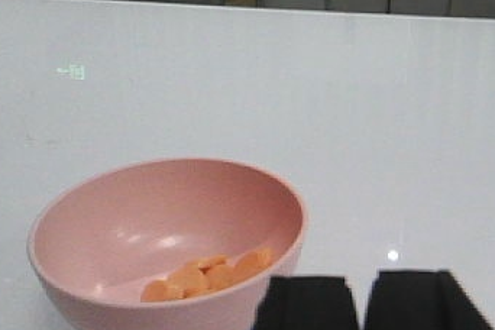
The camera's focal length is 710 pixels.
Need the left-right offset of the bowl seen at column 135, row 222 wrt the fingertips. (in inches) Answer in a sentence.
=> The left/right displacement of the bowl seen at column 135, row 222 relative to the tool tip is 4.8 inches left.
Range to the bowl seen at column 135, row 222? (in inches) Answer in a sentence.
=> Measured from the camera, the bowl seen at column 135, row 222 is 15.6 inches away.
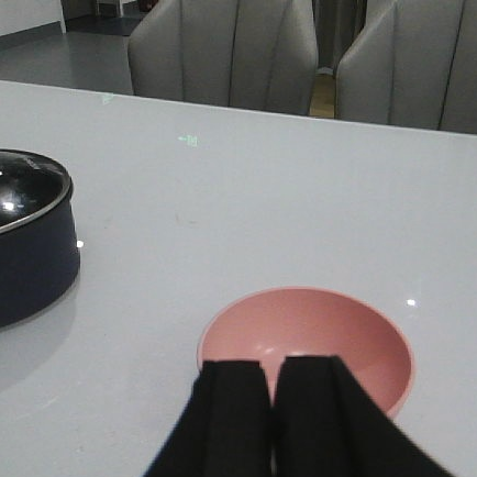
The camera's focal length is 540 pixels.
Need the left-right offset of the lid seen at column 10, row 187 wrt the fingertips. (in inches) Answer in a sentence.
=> The left/right displacement of the lid seen at column 10, row 187 relative to the tool tip is 8.2 inches left.
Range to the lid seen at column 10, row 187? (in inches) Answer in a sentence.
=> Measured from the camera, the lid seen at column 10, row 187 is 17.4 inches away.
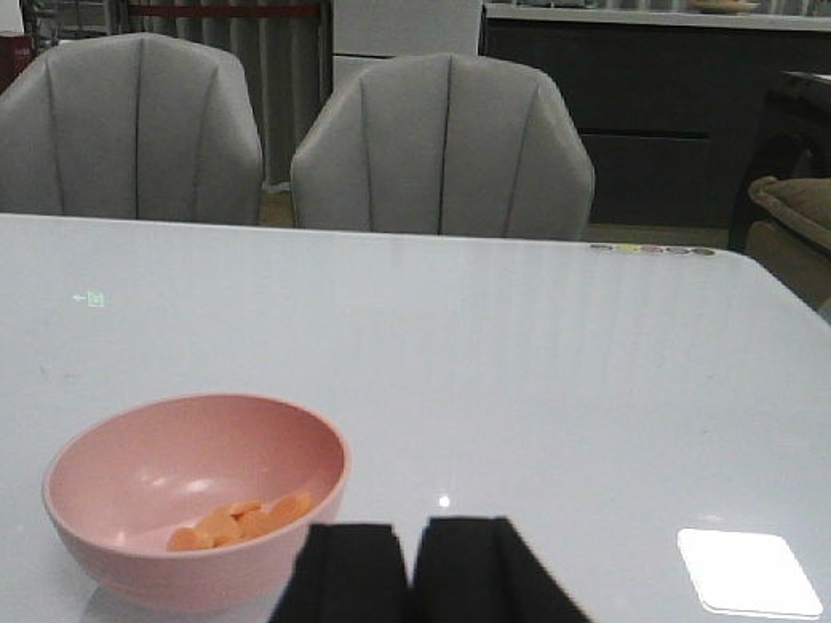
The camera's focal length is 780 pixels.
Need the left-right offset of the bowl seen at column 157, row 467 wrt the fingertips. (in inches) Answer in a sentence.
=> The left/right displacement of the bowl seen at column 157, row 467 relative to the tool tip is 4.8 inches left.
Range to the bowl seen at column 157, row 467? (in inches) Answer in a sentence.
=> Measured from the camera, the bowl seen at column 157, row 467 is 15.7 inches away.
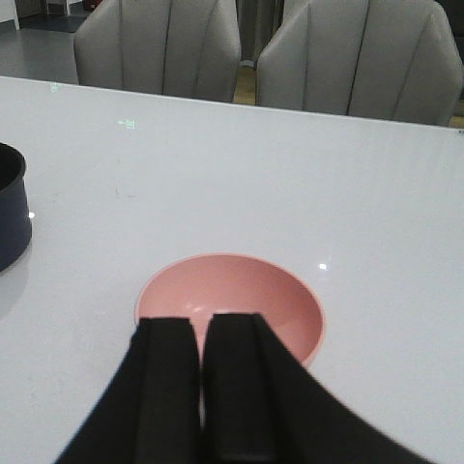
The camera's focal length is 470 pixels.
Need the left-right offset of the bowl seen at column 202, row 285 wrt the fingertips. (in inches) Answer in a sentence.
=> The left/right displacement of the bowl seen at column 202, row 285 relative to the tool tip is 0.2 inches right.
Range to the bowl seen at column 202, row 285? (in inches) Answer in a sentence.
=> Measured from the camera, the bowl seen at column 202, row 285 is 15.6 inches away.
